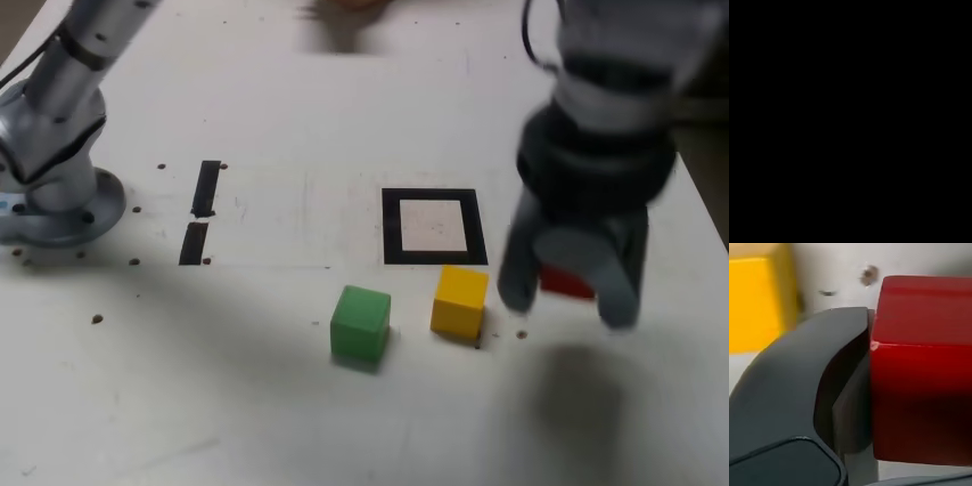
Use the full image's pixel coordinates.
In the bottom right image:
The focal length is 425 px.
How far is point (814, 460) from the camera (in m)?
0.073
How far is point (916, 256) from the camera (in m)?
0.196
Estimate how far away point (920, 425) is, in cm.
10.5
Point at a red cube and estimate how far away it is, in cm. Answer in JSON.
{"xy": [955, 369], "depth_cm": 9.6}
